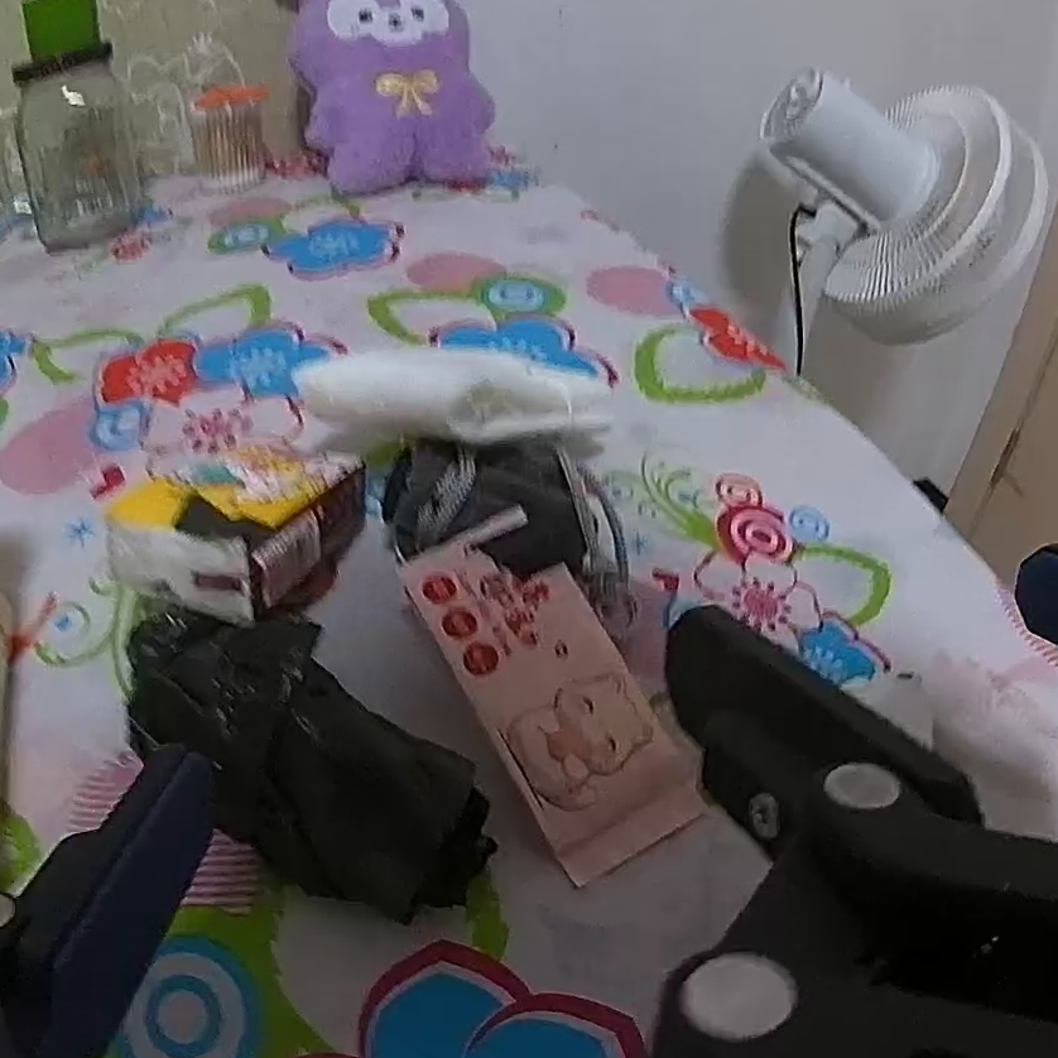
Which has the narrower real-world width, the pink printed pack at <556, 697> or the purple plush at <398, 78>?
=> the pink printed pack
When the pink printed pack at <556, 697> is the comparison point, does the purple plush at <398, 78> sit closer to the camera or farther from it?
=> farther
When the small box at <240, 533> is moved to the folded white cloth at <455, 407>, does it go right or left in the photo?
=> right
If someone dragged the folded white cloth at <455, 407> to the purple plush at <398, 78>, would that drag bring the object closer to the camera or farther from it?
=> farther
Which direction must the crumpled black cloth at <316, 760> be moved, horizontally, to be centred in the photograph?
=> right
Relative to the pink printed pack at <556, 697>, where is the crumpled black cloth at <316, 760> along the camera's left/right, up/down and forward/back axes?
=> left: 5.3 cm, down: 0.9 cm, back: 2.8 cm
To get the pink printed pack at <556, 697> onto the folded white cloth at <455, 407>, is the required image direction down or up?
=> up
